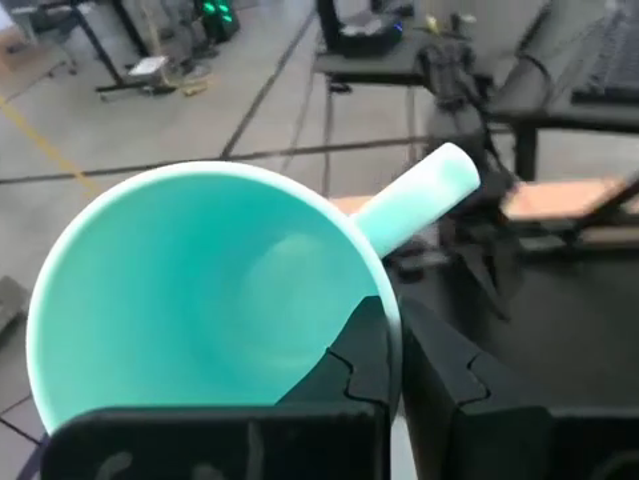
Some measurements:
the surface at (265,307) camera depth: 15.1 cm
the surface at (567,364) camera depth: 50.5 cm
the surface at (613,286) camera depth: 56.3 cm
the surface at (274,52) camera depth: 389.3 cm
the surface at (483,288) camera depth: 42.5 cm
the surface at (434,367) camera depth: 6.7 cm
